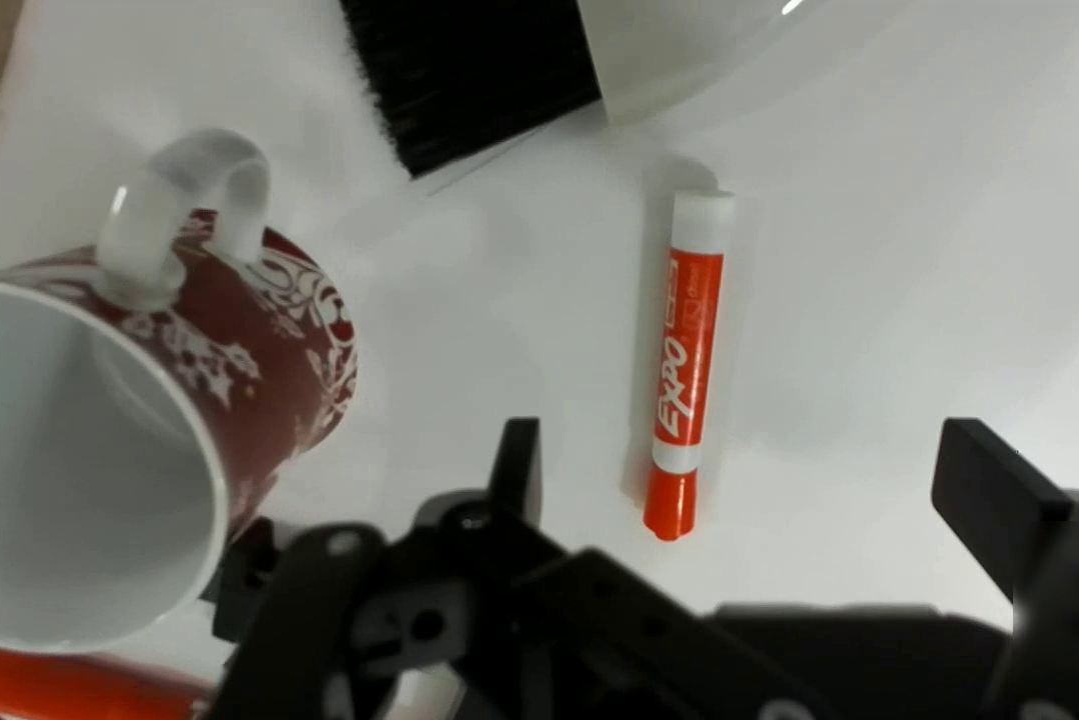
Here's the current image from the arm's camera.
Which sits closer to the camera, the marker or the mug, in this frame?
(A) the marker
(B) the mug
(B) the mug
